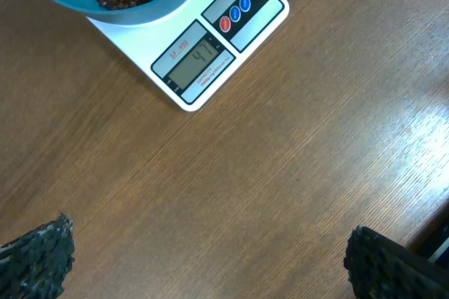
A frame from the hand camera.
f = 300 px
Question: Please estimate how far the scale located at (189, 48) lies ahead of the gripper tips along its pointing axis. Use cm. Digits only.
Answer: 23.2

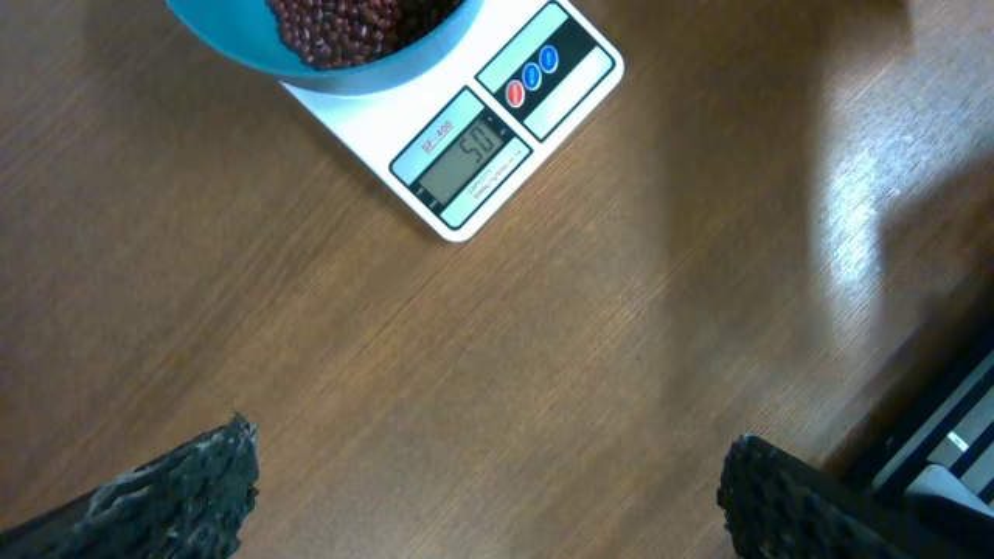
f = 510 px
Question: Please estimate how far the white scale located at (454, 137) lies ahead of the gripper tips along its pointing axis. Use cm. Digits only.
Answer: 23.2

